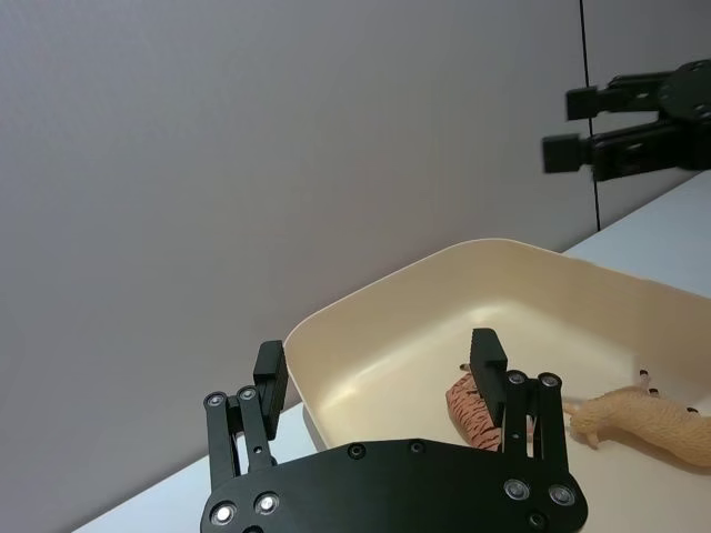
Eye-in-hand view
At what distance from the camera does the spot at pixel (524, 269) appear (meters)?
0.409 meters
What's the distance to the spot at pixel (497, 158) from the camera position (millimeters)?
455 millimeters
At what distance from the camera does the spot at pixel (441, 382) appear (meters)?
0.370 meters
